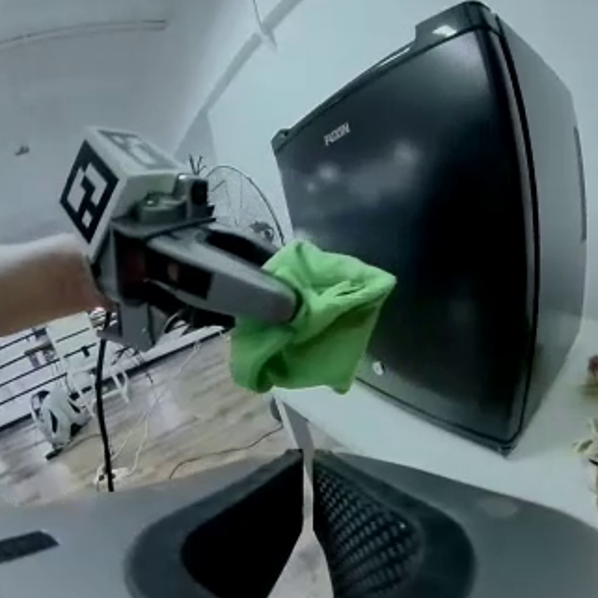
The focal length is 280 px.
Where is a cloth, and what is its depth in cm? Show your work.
Location: (317, 325)
Edges: (279, 389), (335, 254)
Apparent size = √((335 - 279)² + (389 - 254)²) = 146 px
Real size ≈ 9.6 cm
Depth = focal length · real size / apparent size = 280 · 9.6 / 146 = 18.4 cm
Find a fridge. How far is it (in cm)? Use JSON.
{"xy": [457, 203], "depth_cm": 24.3}
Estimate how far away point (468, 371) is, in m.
0.304
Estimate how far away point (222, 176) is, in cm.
195.6
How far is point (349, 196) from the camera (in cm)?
35.9
